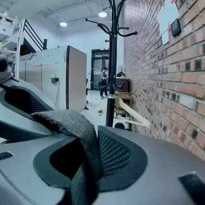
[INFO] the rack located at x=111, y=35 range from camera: 0.41 meters.
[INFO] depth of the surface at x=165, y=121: 0.57 meters.
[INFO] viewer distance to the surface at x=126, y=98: 1.75 meters.
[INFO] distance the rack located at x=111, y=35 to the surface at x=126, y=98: 1.44 meters.
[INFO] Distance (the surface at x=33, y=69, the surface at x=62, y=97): 1.29 meters.
